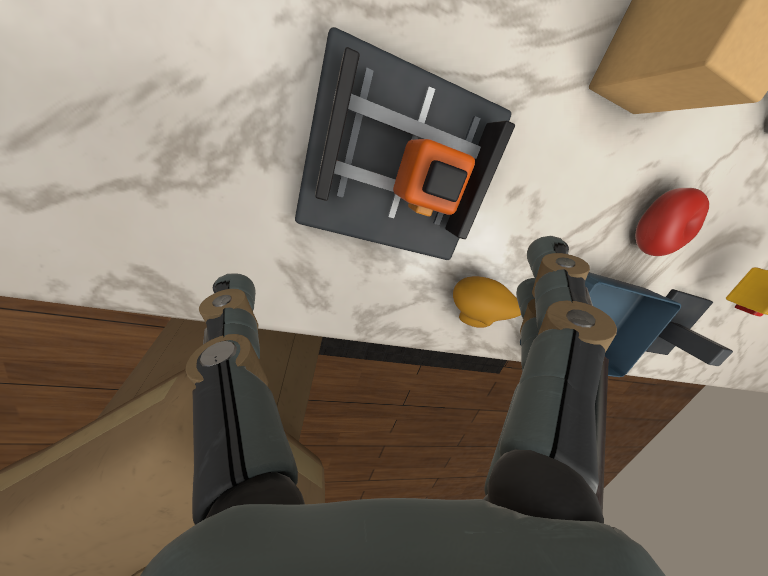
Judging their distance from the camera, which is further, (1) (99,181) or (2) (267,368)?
(2) (267,368)

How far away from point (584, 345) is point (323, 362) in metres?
1.650

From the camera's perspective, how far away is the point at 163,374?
1.678ft

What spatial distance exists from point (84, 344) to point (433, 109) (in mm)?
1805

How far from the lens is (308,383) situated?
0.609 metres

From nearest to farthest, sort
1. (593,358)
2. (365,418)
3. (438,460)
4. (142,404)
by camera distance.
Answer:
1. (593,358)
2. (142,404)
3. (365,418)
4. (438,460)

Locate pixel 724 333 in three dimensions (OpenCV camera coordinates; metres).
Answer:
(0.677, 0.090, 0.555)

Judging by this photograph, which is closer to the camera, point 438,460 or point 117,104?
point 117,104

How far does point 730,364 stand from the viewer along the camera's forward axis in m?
0.615

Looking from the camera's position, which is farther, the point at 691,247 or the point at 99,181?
the point at 691,247

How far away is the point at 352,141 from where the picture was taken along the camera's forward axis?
0.815 ft

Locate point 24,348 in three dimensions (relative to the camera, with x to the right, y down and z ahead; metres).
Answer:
(-1.593, 0.268, 1.237)

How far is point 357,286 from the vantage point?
342 mm

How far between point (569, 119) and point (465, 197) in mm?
154

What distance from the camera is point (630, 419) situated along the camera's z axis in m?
2.662

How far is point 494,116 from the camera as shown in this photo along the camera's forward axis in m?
0.267

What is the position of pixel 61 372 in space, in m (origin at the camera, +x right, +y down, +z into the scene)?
(-1.525, 0.400, 1.320)

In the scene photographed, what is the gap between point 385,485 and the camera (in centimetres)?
231.4

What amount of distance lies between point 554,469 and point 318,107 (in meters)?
0.277

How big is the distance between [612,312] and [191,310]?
1.980ft

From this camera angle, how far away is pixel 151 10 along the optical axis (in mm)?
206

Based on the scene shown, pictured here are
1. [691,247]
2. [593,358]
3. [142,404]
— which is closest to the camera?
[593,358]

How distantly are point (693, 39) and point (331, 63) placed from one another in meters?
0.277
